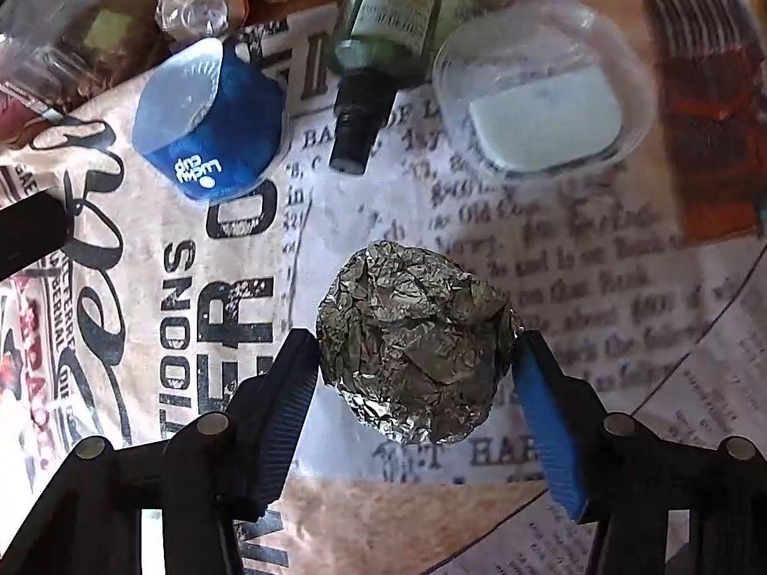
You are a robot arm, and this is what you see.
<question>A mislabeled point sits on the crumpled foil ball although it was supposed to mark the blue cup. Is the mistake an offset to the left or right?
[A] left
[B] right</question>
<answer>B</answer>
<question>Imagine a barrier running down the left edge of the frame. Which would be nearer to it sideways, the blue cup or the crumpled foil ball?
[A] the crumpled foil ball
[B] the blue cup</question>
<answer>B</answer>
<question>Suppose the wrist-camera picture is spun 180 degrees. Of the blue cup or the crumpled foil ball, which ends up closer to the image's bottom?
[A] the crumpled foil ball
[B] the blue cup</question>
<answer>B</answer>
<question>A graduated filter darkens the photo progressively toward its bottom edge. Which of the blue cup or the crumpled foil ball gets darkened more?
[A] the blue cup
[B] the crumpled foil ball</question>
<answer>B</answer>
